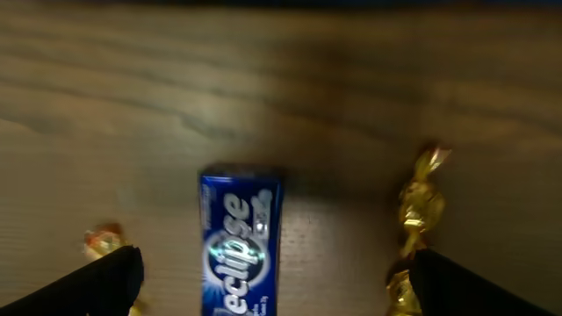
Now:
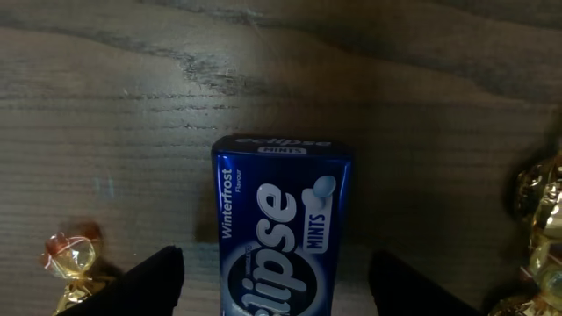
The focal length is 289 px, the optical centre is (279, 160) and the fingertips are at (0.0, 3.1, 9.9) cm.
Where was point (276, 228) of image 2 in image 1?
[236, 222]
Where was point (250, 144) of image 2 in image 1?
[221, 169]
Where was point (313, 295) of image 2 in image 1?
[262, 266]
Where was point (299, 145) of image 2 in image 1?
[251, 170]
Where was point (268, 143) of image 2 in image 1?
[233, 168]
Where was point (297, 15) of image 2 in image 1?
[255, 91]
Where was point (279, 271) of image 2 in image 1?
[240, 250]
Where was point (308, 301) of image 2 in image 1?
[258, 270]
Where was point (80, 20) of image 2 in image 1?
[115, 92]
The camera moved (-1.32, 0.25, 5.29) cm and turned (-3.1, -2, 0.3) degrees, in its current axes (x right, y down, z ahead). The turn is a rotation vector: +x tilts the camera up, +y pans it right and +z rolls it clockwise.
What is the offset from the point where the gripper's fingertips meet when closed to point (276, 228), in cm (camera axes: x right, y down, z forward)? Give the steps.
Same point in image 1: (236, 222)
Lens distortion: small
Corrected for the turn = (236, 222) rotated by (3.1, 2, -0.3) degrees = (247, 206)
Shift in x = 247 - 276 = -29 px
Pixels from centre = 247 - 279 = -32 px
Depth = (focal length · move right - pixels from centre · move ahead) / shift = (289 · (-1.32) - (-32) · 5.29) / (-29) = (-381.48 - (-169.28)) / (-29) = -212.2 / (-29) = 7.3 cm
Right of the camera = (x - centre x) · depth / focal length = (276 - 279) · 7.3 / 289 = -0.1 cm
Down from the camera = (y - centre y) · depth / focal length = (228 - 160) · 7.3 / 289 = 1.7 cm
From the fingertips = (right, down, depth) - fingertips = (-0.1, 1.7, 7.3) - (0.0, 3.1, 9.9) = (-0.1, -1.4, -2.6) cm
Between the fingers? no
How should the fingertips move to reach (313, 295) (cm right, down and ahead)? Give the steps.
Same point in image 1: (262, 266)
Lens distortion: small
Corrected for the turn = (262, 266) rotated by (3.1, 2, -0.3) degrees = (273, 249)
Shift in y = 249 - 295 = -46 px
Pixels from centre = 249 - 160 = 89 px
Depth = (focal length · move down - pixels from centre · move ahead) / shift = (289 · 0.25 - 89 · 5.29) / (-46) = (72.25 - 470.81) / (-46) = -398.56 / (-46) = 8.7 cm
Right of the camera = (x - centre x) · depth / focal length = (313 - 279) · 8.7 / 289 = 1.0 cm
Down from the camera = (y - centre y) · depth / focal length = (295 - 160) · 8.7 / 289 = 4.1 cm
From the fingertips = (right, down, depth) - fingertips = (1.0, 4.1, 8.7) - (0.0, 3.1, 9.9) = (1.0, 1.0, -1.2) cm
Between the fingers? yes
